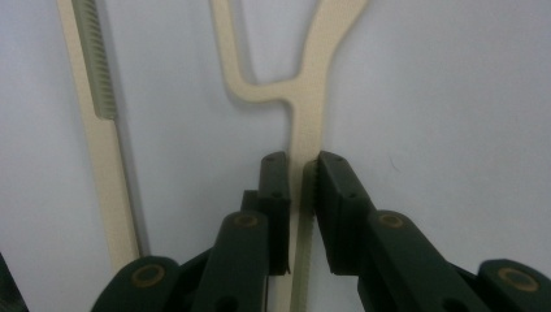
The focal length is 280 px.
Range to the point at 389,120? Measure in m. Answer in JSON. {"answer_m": 0.105}
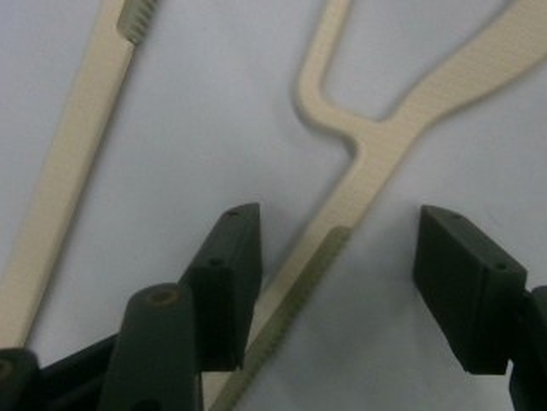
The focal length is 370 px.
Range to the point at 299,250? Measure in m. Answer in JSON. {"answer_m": 0.102}
